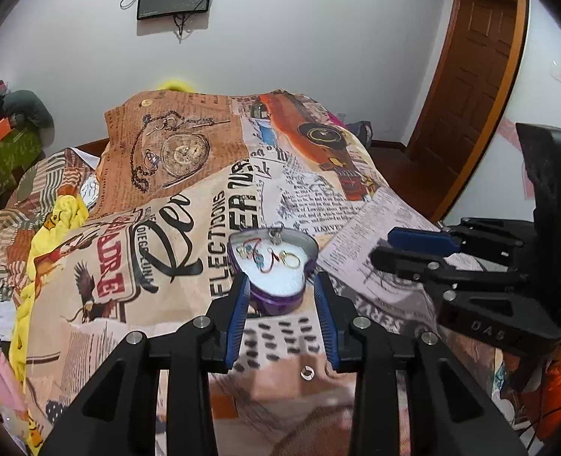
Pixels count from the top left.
So how far away from us is the printed bedspread @ [192, 219] in this picture?
Answer:
32.9 centimetres.
Could you estimate how much farther pixel [241, 198] is from the camera than the heart-shaped tin @ [279, 279]?
Answer:
10.5 centimetres.
Find the depth of pixel [426, 313].
Answer:
20.9 centimetres.
Can you tell how far pixel [187, 77] is from the camera?
Answer:
107.4 centimetres.
Which is the closer of the two, pixel [342, 79] or pixel [276, 272]?
Answer:
Pixel [276, 272].
Between pixel [275, 393] and pixel [288, 119], which is further from where the shot was taken?
Answer:
Pixel [288, 119].
